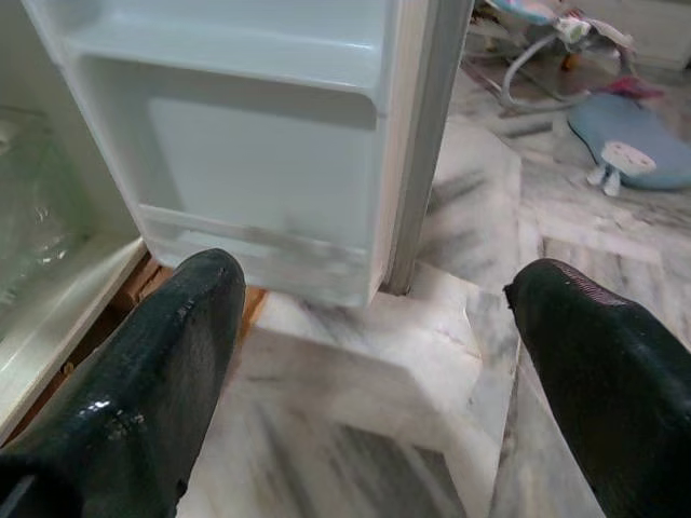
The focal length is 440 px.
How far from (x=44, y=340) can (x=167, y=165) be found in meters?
0.265

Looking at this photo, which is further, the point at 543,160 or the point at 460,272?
the point at 543,160

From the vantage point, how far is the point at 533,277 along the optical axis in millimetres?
96

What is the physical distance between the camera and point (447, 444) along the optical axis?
31.81 inches

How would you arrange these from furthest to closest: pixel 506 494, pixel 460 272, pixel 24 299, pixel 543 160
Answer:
pixel 543 160
pixel 460 272
pixel 506 494
pixel 24 299

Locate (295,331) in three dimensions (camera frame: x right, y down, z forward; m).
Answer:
(-0.108, 0.165, 0.937)

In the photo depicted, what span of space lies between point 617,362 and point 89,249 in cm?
62.8

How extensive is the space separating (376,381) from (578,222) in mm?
743

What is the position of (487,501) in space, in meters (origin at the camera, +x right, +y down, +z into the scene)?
(0.244, 0.425, 0.752)

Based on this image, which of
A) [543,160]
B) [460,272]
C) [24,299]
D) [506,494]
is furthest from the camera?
[543,160]

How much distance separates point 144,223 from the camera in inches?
25.16

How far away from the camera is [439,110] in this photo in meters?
0.542

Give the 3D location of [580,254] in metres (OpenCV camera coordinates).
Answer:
(0.601, -0.002, 1.119)

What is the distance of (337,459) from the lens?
783 millimetres

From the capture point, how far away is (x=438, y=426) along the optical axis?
827mm

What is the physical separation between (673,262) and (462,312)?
0.601 meters

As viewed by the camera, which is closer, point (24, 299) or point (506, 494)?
point (24, 299)

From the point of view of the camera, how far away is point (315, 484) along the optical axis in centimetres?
75.5

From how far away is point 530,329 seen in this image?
9.8 centimetres

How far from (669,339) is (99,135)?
0.582 meters

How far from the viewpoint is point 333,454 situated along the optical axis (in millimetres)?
788

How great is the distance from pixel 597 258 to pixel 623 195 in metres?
0.305

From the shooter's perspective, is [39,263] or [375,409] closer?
[39,263]
